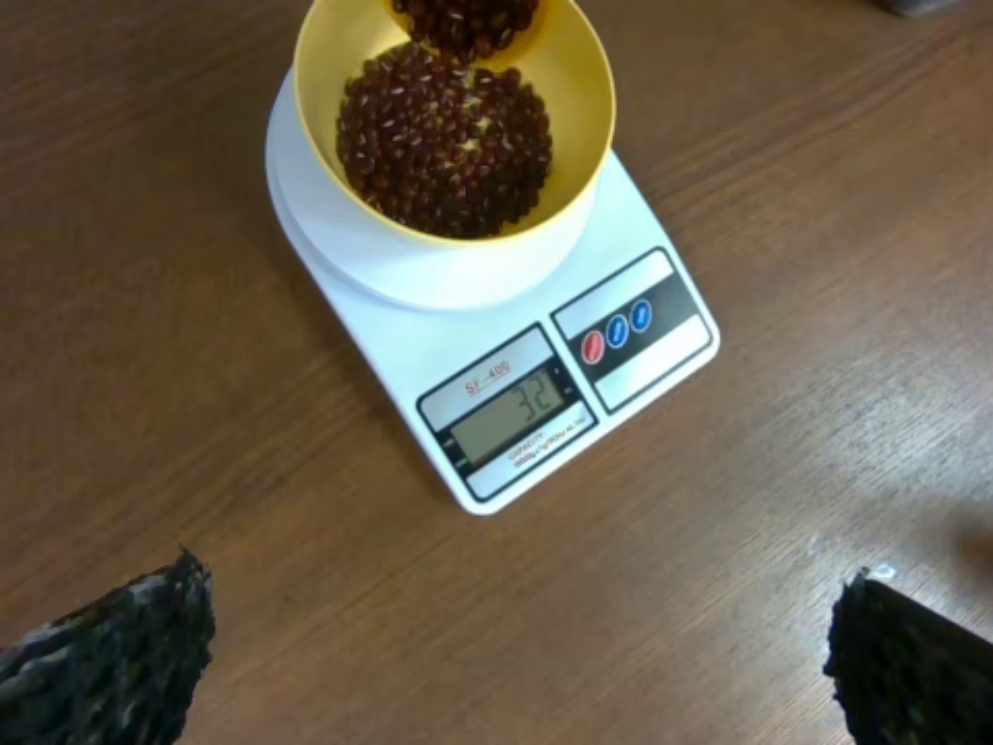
The scale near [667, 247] sits 26 cm from the gripper's fingertips.
In the gripper's forward direction, the gap from the tips to the display measures 20 cm.
Lining my fingers up with the beans takes a sideways move of 4 cm left.
Along the gripper's pointing direction, the beans lie ahead of the fingertips by 23 cm.
